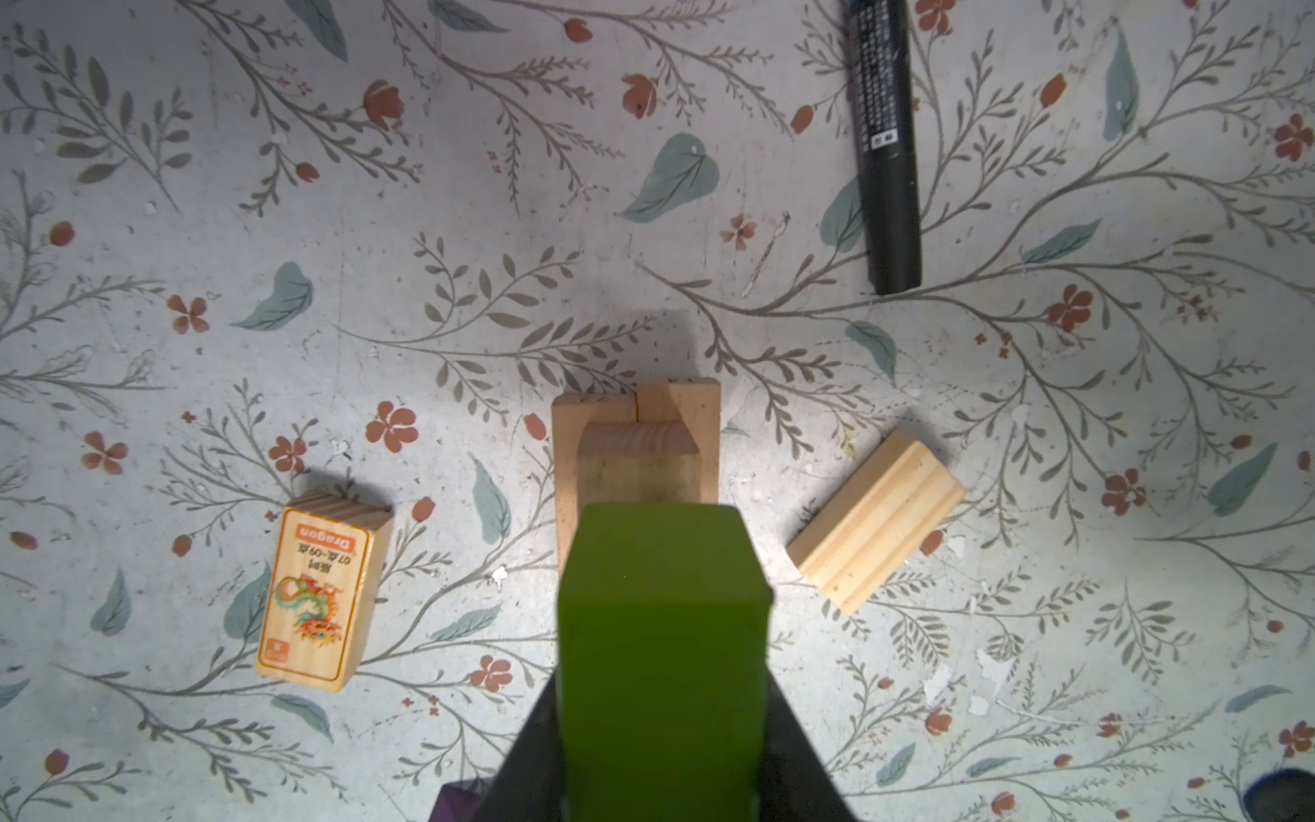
Wiping the photo from its right edge toward its left edge, which gets reached sooner, the grooved block at pixel 875,519 or the wood block tower?
(A) the grooved block (B) the wood block tower
A
Pulling the grooved block at pixel 875,519 to centre it in the picture: is the leading edge its right or left side?
(A) right (B) left
B
If a radar at the camera scanned the scene, which of the wood block tower or the grooved block at pixel 875,519 would give the longer echo delay?
(A) the grooved block (B) the wood block tower
A
